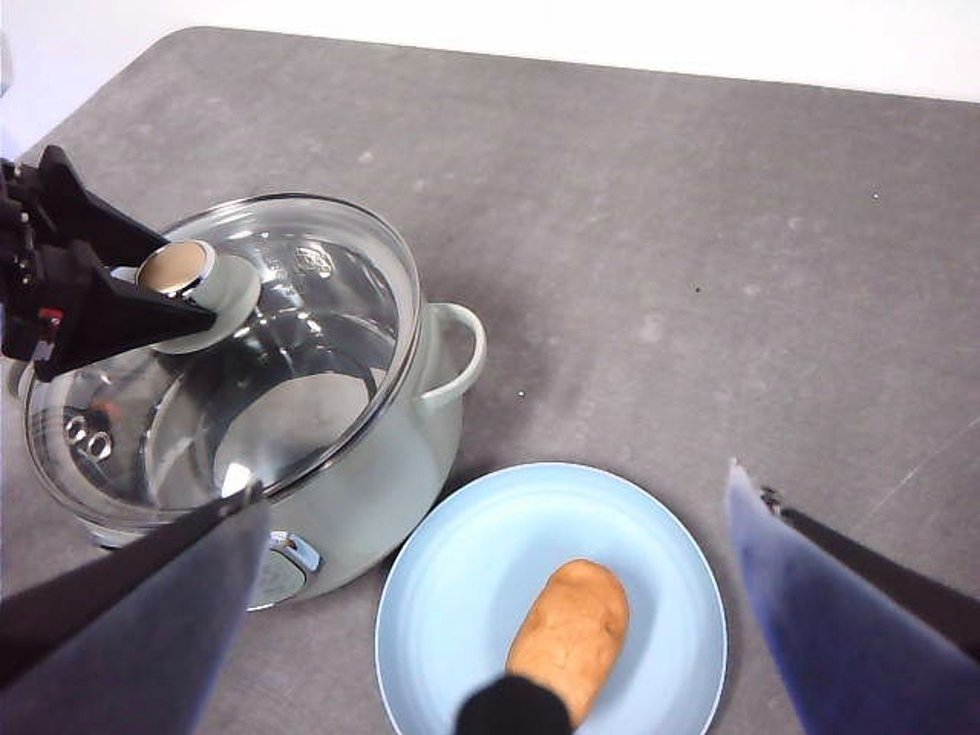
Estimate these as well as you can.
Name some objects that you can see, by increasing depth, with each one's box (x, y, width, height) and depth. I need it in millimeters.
brown bread roll: [507, 559, 122, 168], 355 mm
light blue plate: [375, 464, 352, 271], 429 mm

